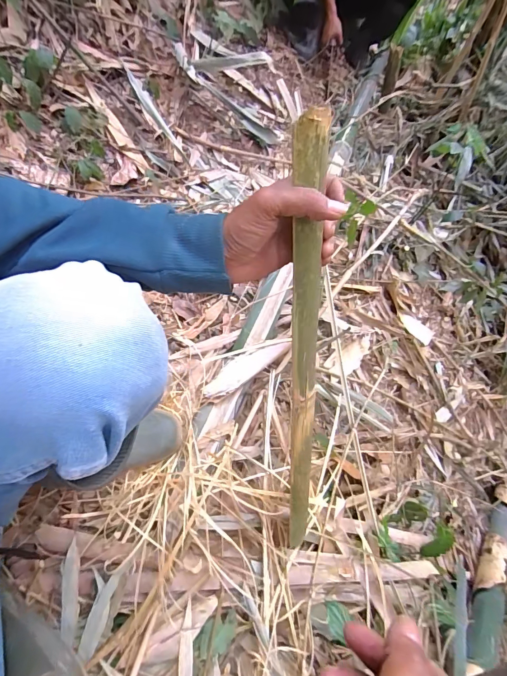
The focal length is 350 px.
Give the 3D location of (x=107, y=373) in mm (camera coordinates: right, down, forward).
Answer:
(-84, 20, 202)

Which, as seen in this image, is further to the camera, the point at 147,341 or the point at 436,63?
the point at 436,63

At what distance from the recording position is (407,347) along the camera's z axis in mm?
1147

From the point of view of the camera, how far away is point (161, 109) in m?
1.056

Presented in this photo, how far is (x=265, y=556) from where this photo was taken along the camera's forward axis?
540mm

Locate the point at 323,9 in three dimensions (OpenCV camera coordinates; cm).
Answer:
(28.4, -133.7, 143.0)

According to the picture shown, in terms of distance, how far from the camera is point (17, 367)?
0.183 m

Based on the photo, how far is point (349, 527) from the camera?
2.105 feet

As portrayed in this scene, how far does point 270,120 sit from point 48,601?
1426 mm

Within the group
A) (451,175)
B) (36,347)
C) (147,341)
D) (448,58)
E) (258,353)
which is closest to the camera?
(36,347)

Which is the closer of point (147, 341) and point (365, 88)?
point (147, 341)

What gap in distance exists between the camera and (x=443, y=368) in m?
1.240

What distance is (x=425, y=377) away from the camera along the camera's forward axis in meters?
1.152

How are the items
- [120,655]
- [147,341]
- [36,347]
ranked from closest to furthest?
[36,347] < [147,341] < [120,655]

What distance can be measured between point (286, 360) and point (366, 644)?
50.9 cm

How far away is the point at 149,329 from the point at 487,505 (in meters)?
1.447

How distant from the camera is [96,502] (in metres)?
0.548

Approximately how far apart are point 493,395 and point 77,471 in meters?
1.691

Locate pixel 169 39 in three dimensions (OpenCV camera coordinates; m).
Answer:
(-0.267, -0.949, 1.114)

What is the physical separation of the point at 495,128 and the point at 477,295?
2.530ft

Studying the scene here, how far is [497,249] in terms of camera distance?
5.365 ft

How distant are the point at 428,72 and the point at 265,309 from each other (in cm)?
167.8
